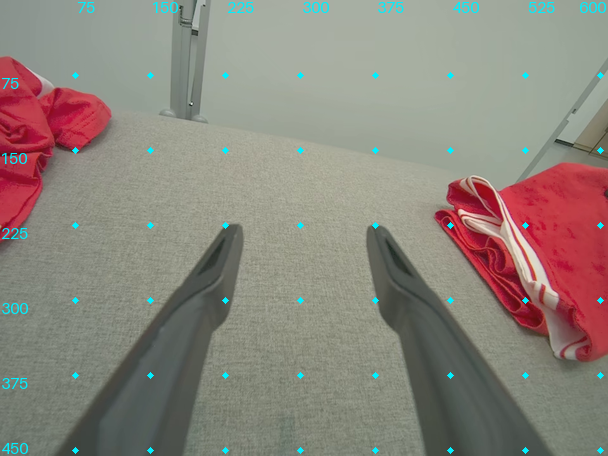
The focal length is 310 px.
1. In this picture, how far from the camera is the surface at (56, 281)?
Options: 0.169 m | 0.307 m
0.169 m
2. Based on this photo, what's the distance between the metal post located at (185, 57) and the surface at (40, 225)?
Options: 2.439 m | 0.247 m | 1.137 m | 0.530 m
0.530 m
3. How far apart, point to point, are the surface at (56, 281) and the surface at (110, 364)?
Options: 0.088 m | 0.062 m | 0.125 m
0.062 m
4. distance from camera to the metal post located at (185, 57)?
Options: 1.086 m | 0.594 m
0.594 m
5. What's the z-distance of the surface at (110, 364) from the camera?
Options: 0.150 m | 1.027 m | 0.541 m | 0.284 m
0.150 m
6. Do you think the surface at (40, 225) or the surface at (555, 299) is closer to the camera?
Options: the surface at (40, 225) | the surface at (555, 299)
the surface at (40, 225)
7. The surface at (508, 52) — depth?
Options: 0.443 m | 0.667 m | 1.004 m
0.667 m
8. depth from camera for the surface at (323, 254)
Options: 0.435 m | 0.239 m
0.239 m
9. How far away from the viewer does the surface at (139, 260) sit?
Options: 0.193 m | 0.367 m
0.193 m
